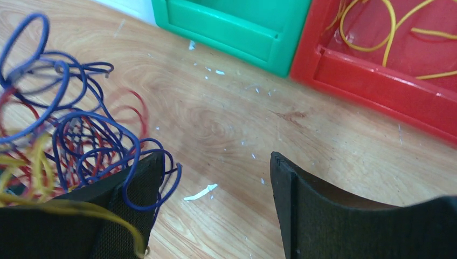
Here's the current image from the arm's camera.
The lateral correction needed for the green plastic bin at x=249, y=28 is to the right.
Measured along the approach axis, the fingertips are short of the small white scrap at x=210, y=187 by 0.8 centimeters.
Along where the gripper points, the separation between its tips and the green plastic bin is 6.8 centimeters.
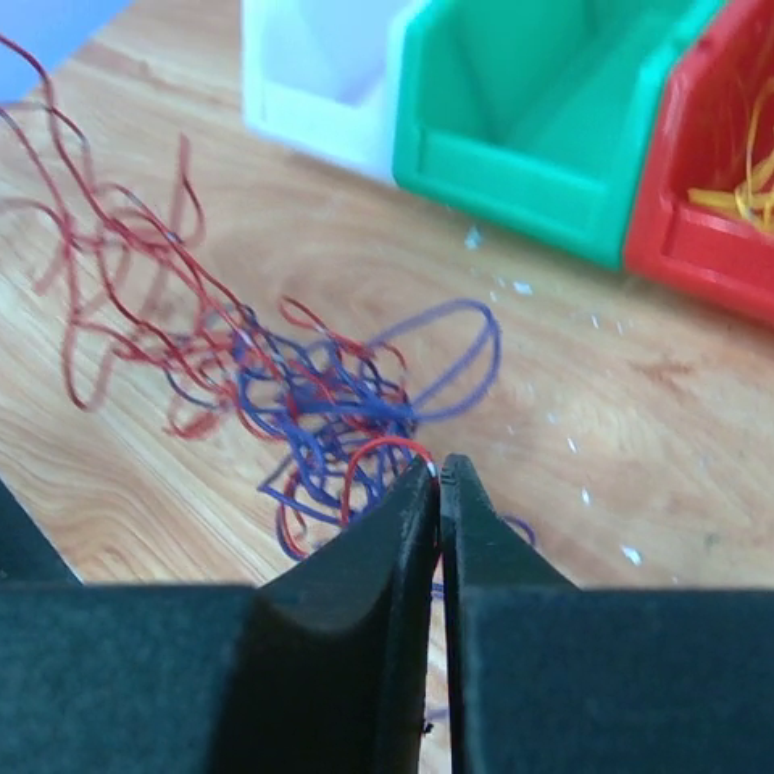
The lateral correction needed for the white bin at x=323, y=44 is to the left.
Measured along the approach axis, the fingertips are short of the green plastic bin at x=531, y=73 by 25.9 centimeters.
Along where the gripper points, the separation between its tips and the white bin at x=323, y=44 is 31.3 centimeters.
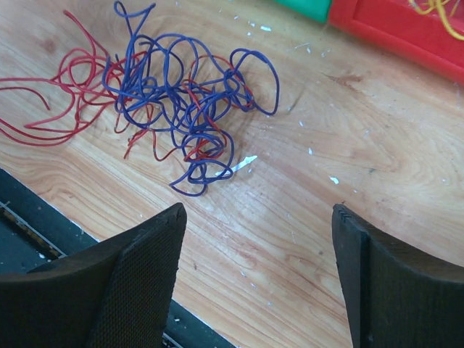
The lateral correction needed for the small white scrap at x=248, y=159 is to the left.
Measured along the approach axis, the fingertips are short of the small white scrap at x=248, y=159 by 7.4 centimeters.
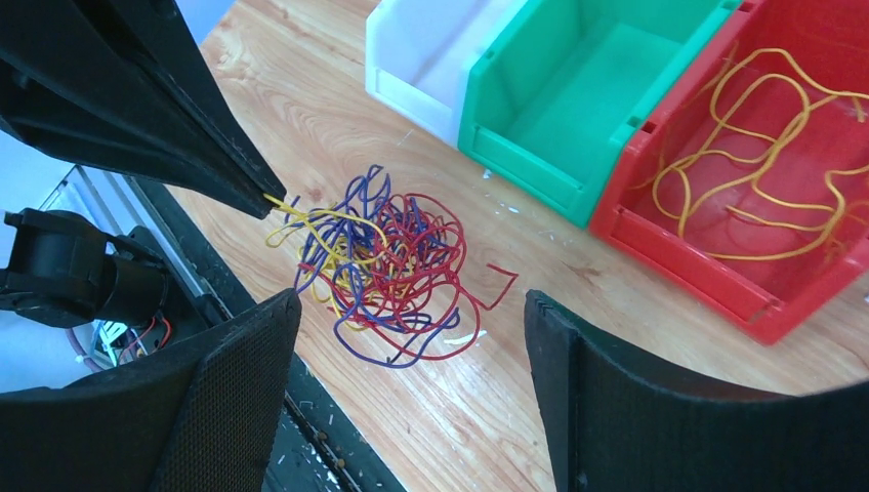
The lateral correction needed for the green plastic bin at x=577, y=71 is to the right.
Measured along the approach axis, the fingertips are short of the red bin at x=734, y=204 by 12.6 centimeters.
